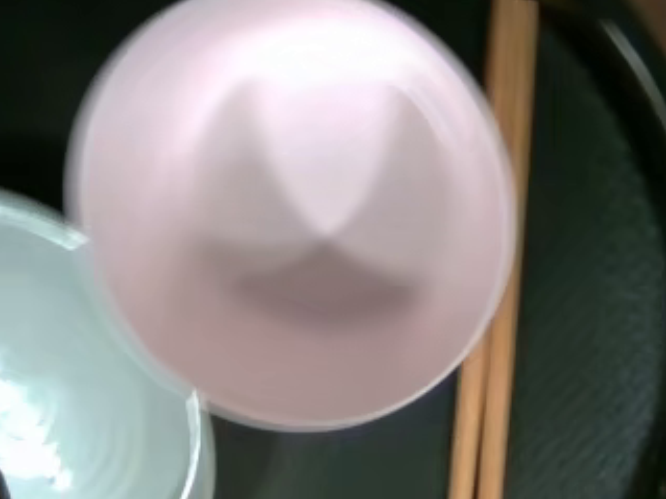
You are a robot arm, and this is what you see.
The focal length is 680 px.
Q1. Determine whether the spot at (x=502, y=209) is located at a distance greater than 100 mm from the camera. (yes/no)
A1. Yes

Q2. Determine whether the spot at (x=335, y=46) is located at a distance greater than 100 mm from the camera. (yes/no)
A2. Yes

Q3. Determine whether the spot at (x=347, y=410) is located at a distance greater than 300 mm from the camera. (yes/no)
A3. No

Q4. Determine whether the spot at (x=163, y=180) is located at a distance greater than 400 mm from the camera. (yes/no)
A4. No

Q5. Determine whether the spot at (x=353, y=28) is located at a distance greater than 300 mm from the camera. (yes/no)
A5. No

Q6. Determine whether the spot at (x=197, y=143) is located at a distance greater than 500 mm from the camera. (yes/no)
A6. No

